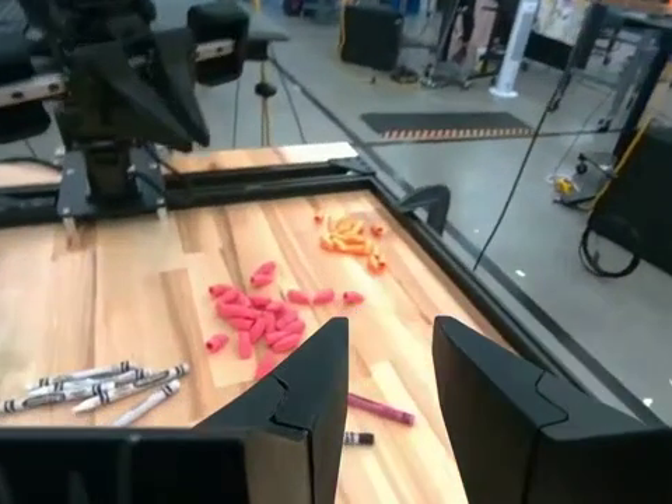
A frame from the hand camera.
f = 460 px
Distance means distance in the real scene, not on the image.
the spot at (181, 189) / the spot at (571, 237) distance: 221.0 cm
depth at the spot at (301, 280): 52.2 cm
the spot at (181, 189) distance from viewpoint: 64.2 cm
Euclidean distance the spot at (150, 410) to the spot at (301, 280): 21.1 cm
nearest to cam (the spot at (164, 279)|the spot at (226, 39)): The spot at (226, 39)
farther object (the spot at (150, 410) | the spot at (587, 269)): The spot at (587, 269)
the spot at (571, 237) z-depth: 231.2 cm
